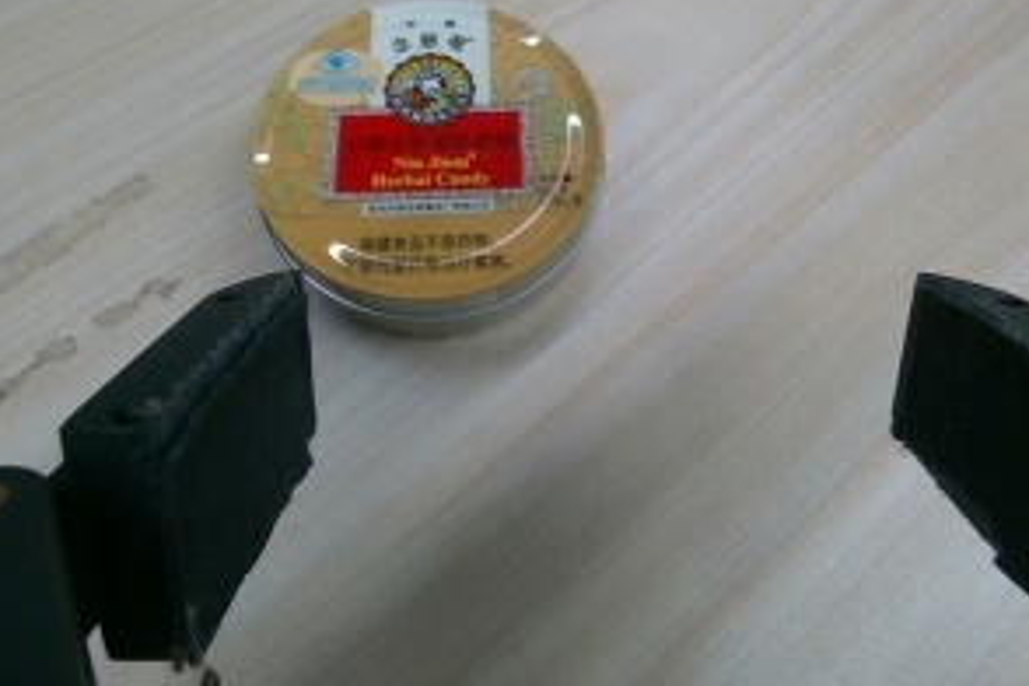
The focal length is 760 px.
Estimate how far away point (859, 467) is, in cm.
15.2
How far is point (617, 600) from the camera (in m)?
0.141
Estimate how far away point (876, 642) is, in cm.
13.9
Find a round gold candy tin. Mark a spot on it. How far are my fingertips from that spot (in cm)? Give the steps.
Where the fingertips would meet: at (603, 316), depth: about 11.4 cm
Round gold candy tin: at (428, 141), depth: about 15.0 cm
Forward = object depth - fingertip depth = 15.0 - 11.4 = 3.6 cm
Right of the fingertips: about -3.1 cm
Down from the fingertips: about -3.2 cm
Straight-line distance = sqrt(forward^2 + right^2 + down^2) = sqrt(3.6^2 + (-3.1)^2 + (-3.2)^2) = 5.7 cm
